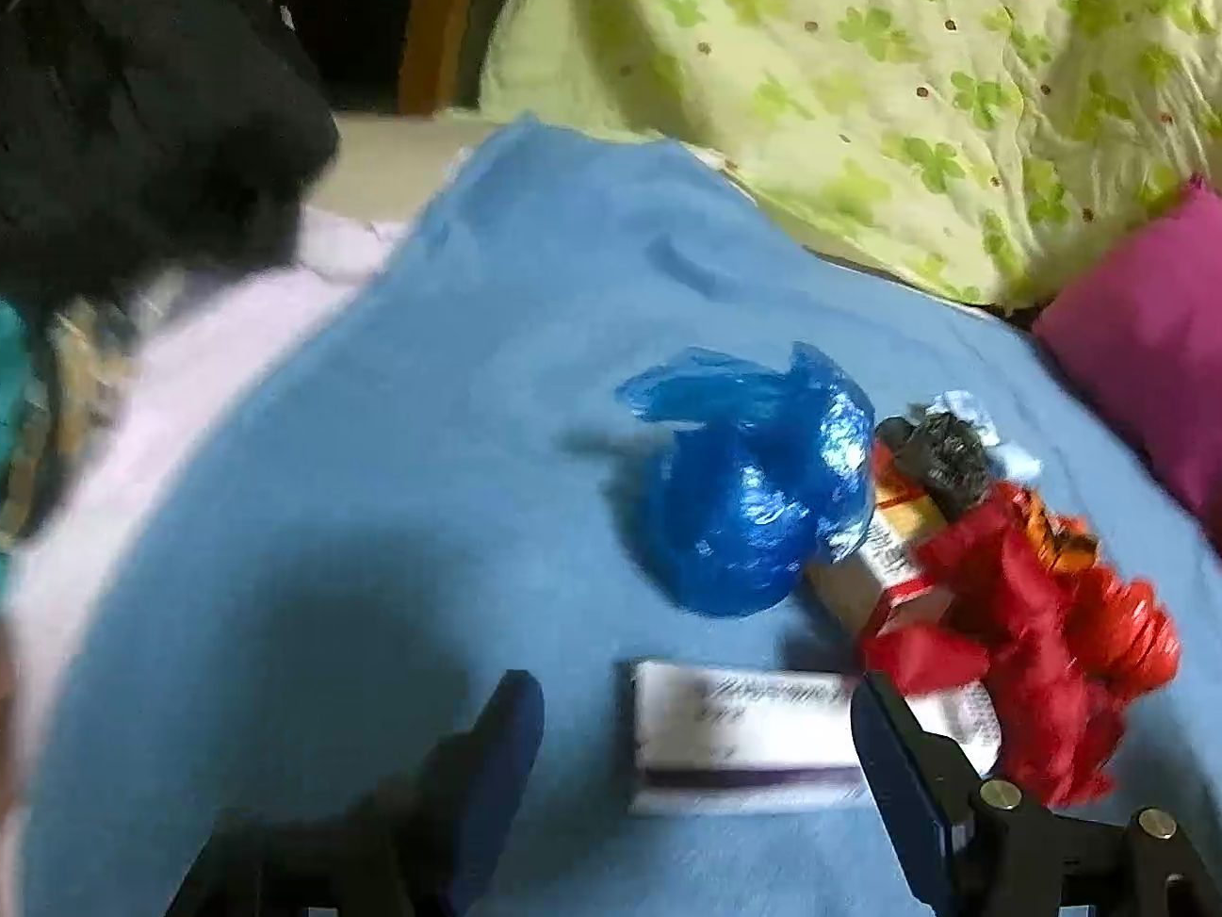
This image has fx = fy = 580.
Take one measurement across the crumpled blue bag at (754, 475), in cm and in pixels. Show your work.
True span: about 8.7 cm
Edges: (740, 358), (770, 608)
Span in the image = sqrt((770 - 740)^2 + (608 - 358)^2) = 252 px
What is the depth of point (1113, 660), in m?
0.198
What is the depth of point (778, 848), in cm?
15.6
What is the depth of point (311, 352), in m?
0.270
